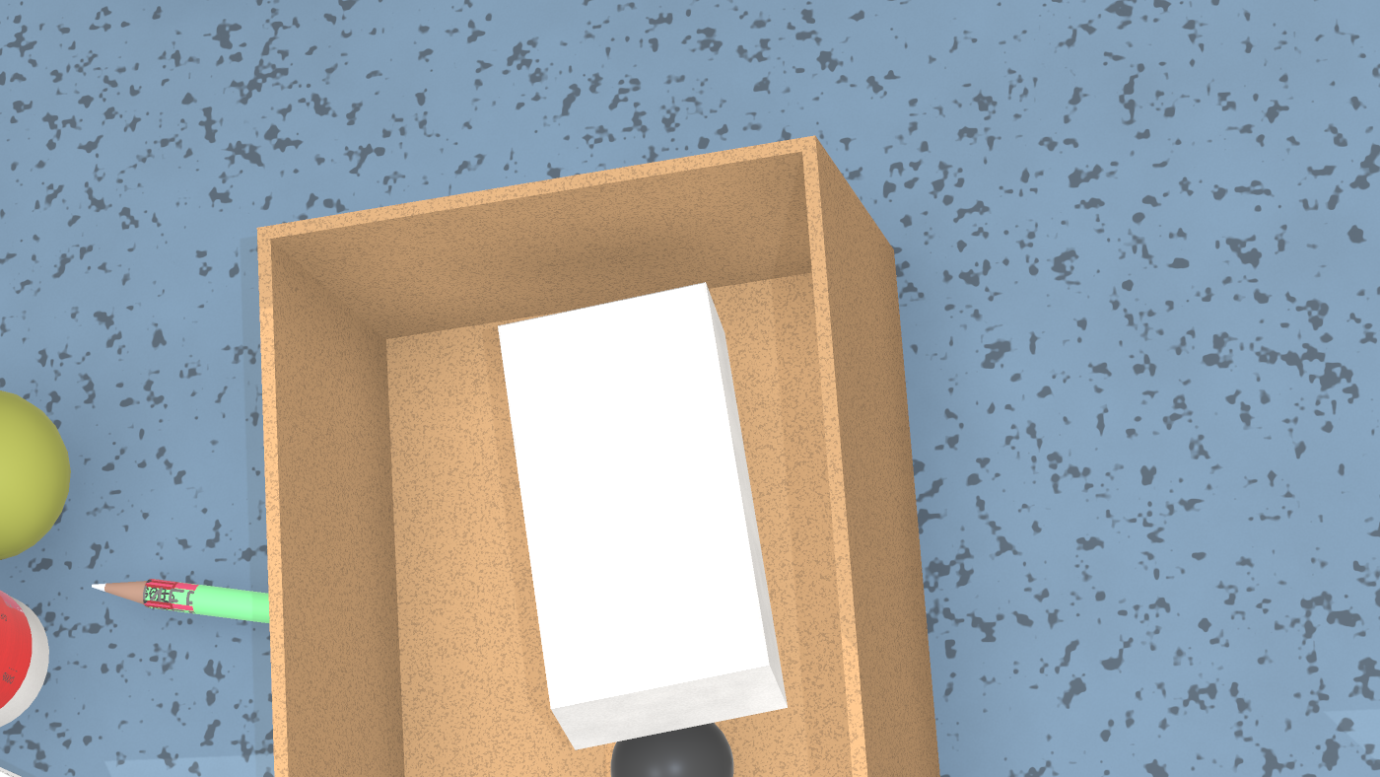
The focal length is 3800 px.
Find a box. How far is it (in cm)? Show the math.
Pixel: (640, 518)
Edge pixels: (601, 303), (672, 729)
Apparent size = √((672 − 601)² + (729 − 303)²) = 432 px
Physical size ≈ 15.2 cm
Distance from the camera = focal length × physical size / apparent size = 3800 × 15.2 / 432 = 133.7 cm
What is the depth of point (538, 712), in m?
1.365
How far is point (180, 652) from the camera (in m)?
1.413
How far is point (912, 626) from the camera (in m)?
1.312
